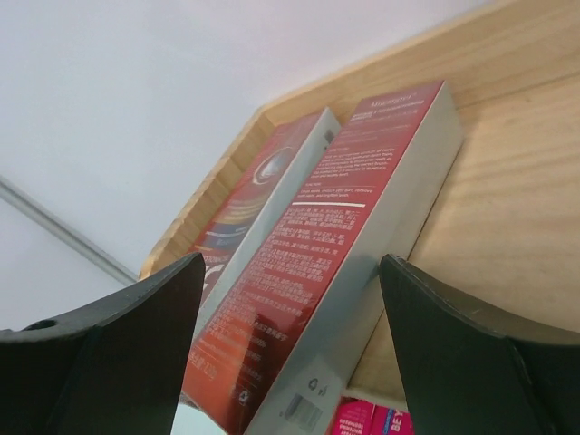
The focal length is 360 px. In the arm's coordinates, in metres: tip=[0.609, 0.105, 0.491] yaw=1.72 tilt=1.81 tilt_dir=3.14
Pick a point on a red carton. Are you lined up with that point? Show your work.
Red carton: pixel (275, 357)
Going straight down, the gripper lands at: (296, 266)
Offset right in the image: about -0.011 m
Offset up in the image: about -0.038 m
Image right, in the arm's axes = (cos(yaw), sin(yaw)) = (cos(1.72), sin(1.72)) = (-0.149, 0.989)
Image up, in the arm's axes = (-sin(yaw), cos(yaw)) = (-0.989, -0.149)
Move = offset right * image right + offset up * image up = -0.011 * (-0.149, 0.989) + (-0.038) * (-0.989, -0.149) = (0.039, -0.005) m
Target = tip + move = (0.609, 0.105) + (0.039, -0.005) = (0.648, 0.100) m
Length of the move = sqrt(0.039^2 + (-0.005)^2) = 0.039 m
Lined up (within 0.02 m)? 0.039 >= 0.02, so no
